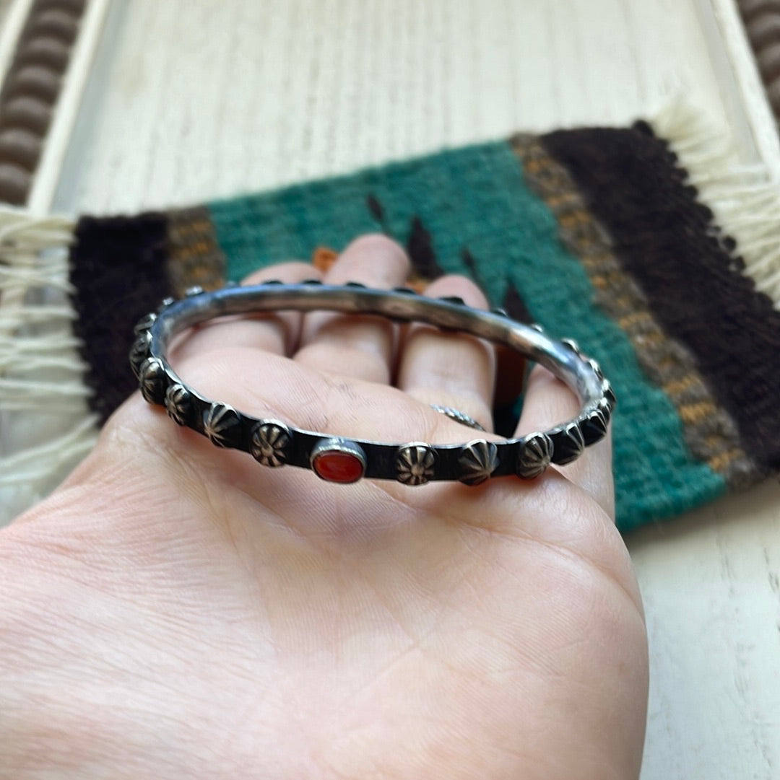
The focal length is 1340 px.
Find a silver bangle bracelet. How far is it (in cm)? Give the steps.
Location: (373, 452)
Edge pixels: (131, 358), (607, 417)
Apparent span = √((607 − 131)² + (417 − 358)²) = 480 px
True span ≈ 6.6 cm
Distance from the camera = focal length × true span / apparent span = 1340 × 6.6 / 480 = 18.4 cm
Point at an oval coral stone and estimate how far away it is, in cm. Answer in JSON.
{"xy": [337, 466], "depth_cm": 16.8}
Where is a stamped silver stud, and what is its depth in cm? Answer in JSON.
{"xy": [153, 381], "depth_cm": 18.5}
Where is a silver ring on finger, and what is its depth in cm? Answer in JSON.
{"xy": [458, 415], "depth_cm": 20.7}
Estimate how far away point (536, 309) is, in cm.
23.5
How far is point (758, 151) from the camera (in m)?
0.26
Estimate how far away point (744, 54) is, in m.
0.27
